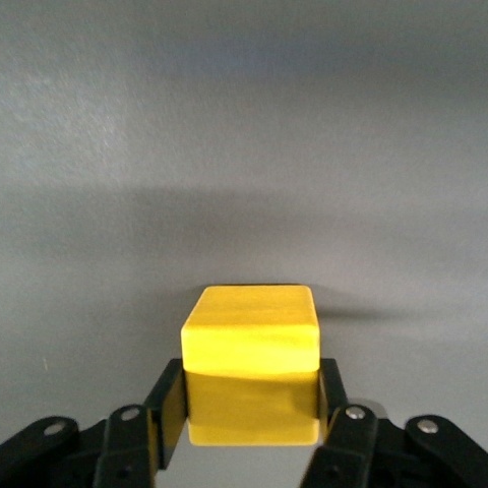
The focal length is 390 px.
To fit around the block located at (x=250, y=351), the fingers should spread 50 mm.
In camera coordinates, the block located at (x=250, y=351) has a depth of 144 mm.
